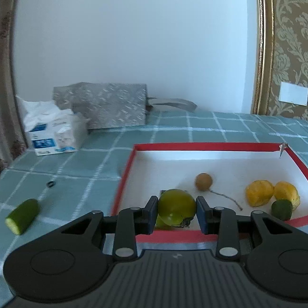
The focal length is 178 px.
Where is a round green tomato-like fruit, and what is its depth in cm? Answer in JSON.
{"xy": [176, 207], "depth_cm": 13.7}
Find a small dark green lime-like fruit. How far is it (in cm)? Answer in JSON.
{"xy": [281, 210], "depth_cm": 20.3}
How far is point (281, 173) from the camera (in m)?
0.311
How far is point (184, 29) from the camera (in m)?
0.606
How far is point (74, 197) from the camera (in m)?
0.253
